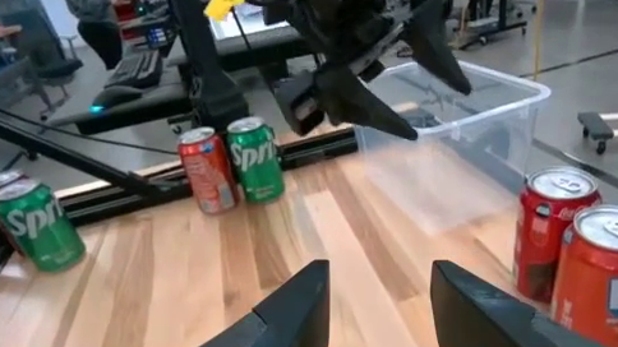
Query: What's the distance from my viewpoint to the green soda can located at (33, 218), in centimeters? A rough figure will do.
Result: 53 centimeters
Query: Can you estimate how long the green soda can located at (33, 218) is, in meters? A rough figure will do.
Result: 0.13 meters
